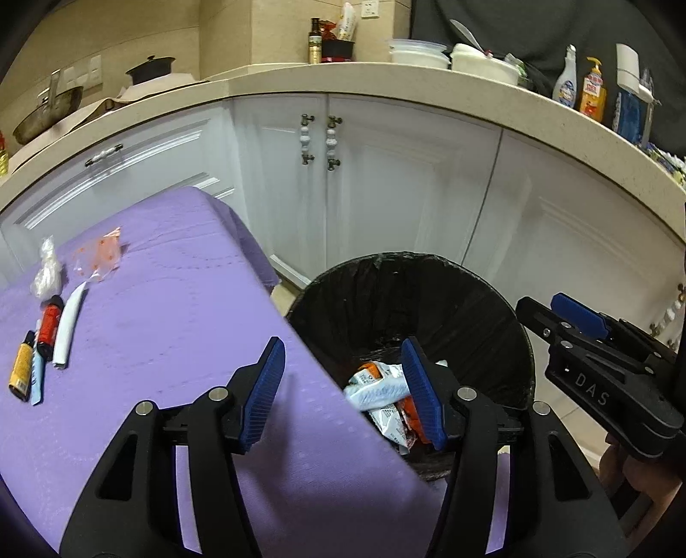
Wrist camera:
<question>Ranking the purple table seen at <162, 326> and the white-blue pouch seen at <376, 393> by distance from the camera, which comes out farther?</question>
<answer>The white-blue pouch.</answer>
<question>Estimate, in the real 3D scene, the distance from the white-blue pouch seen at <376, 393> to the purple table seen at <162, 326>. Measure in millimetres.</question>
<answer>Approximately 257 mm.</answer>
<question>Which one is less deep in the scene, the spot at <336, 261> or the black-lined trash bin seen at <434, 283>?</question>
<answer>The black-lined trash bin seen at <434, 283>.</answer>
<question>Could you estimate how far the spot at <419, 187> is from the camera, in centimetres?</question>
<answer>Approximately 43.8 cm.</answer>
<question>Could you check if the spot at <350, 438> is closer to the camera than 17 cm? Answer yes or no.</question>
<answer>Yes.</answer>
